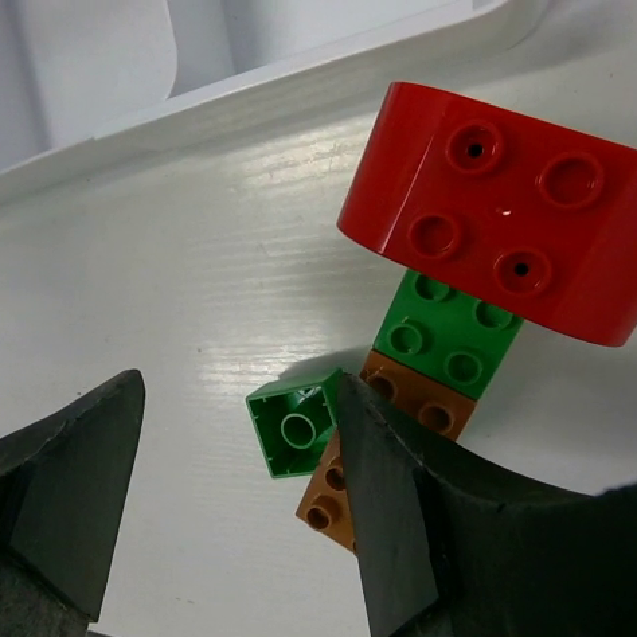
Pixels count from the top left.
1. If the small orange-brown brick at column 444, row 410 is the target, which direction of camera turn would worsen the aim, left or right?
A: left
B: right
A
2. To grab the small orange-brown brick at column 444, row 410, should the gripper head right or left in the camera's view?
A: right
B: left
A
